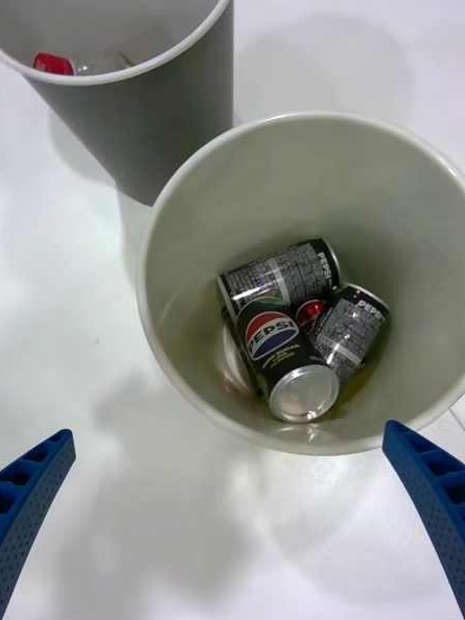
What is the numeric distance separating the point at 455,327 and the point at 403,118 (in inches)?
13.67

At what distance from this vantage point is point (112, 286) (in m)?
0.483

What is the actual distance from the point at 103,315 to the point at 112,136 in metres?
0.204

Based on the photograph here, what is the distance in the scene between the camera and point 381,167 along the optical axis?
281mm

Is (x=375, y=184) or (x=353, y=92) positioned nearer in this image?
(x=375, y=184)

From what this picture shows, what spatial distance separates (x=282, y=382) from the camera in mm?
278

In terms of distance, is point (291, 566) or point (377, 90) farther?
point (377, 90)

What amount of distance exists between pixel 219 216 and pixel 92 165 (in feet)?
0.953

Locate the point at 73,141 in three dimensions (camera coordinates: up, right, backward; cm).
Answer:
(22.1, -20.8, -53.7)

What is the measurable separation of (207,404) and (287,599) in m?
0.293

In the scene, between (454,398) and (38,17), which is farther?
(38,17)

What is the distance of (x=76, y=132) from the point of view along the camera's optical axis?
0.367 metres

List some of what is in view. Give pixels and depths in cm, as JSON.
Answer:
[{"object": "gray bin", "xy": [158, 120], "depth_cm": 34.2}]

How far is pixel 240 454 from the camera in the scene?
425 mm

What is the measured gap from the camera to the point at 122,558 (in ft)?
1.337

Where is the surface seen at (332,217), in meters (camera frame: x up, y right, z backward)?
(0.079, 0.085, -0.354)

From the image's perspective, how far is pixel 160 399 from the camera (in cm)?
44.6

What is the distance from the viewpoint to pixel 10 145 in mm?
543
